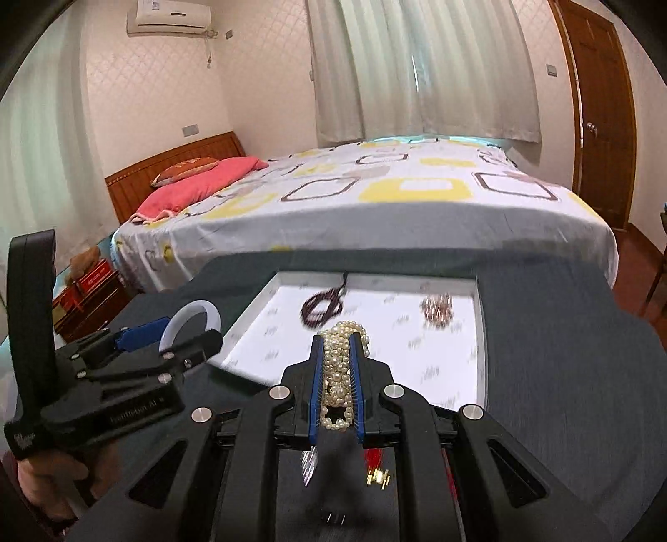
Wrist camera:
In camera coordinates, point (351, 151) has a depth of 5 ft.
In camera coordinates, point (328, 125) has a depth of 5 ft.
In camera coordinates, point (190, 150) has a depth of 5 ft.
